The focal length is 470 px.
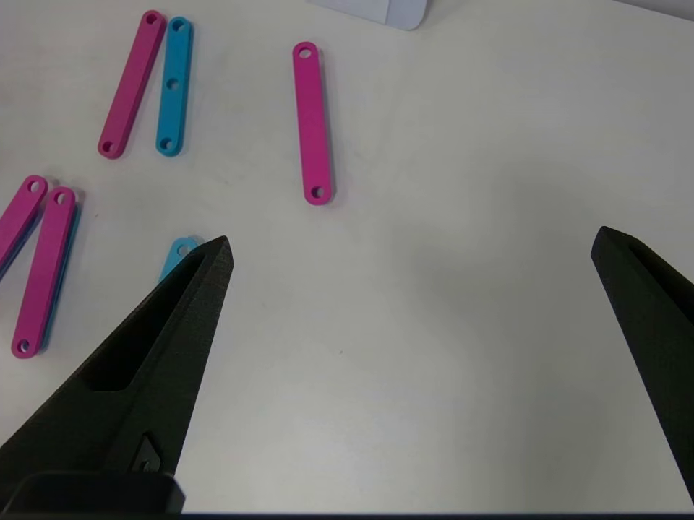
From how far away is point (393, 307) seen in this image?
1.092 feet

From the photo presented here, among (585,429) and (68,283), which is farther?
(68,283)

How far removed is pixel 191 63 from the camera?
1.290 ft

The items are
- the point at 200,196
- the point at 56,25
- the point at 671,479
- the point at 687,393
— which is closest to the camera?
the point at 687,393

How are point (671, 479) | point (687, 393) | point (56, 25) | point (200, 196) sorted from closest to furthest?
1. point (687, 393)
2. point (671, 479)
3. point (200, 196)
4. point (56, 25)

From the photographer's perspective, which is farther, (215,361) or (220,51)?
(220,51)

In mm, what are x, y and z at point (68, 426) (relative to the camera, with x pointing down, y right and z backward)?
(25, -41, -71)

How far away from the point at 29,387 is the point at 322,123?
0.29 m

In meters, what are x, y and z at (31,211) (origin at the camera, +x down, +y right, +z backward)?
(-0.037, -0.241, -0.374)

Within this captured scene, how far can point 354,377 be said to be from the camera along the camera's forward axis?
327 millimetres

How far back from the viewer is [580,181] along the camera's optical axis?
1.094ft

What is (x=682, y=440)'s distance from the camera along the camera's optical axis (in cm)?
8.5

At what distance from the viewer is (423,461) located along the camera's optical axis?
310 millimetres

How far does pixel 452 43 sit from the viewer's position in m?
0.37

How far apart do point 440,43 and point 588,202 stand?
0.17m

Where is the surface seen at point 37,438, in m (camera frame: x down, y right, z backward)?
(0.026, -0.044, -0.070)

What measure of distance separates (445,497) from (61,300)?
0.31 m

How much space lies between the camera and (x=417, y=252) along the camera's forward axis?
0.34 m

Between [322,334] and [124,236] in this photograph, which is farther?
[124,236]

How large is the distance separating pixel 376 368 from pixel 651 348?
242mm

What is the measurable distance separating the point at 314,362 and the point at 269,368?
0.106 feet

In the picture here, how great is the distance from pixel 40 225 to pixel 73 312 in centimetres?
7.6

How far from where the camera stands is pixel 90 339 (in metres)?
0.36
